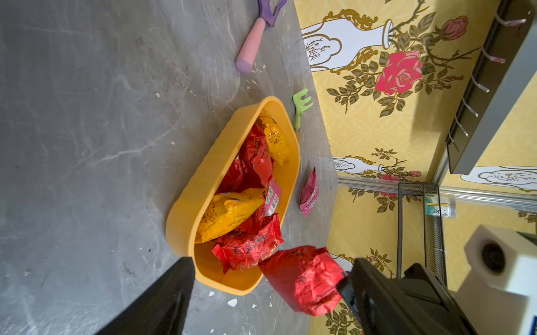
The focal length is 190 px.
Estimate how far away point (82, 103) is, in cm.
15.2
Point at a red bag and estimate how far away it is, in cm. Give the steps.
Pixel: (303, 272)
Endpoints: (282, 297), (331, 258)
Size in the image = √((331 - 282)² + (297 - 258)²) = 63 px
True size ≈ 5.8 cm
Depth = focal length × true size / size in the image = 190 × 5.8 / 63 = 17.5 cm
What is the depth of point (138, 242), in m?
0.193
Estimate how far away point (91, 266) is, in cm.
16.3
